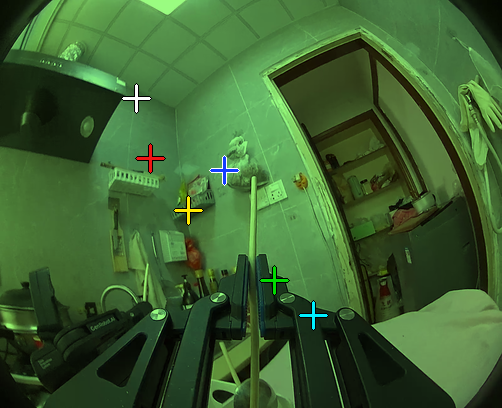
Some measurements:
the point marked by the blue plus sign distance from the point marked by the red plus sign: 53.3 cm
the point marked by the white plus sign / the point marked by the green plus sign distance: 153.2 cm
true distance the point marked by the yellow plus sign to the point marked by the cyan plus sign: 96.6 cm
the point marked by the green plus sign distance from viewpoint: 9.9 cm
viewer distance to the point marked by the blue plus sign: 88.0 cm
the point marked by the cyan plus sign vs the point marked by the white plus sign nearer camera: the point marked by the cyan plus sign
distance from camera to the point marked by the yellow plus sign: 97.1 cm
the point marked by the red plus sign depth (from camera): 104.7 cm
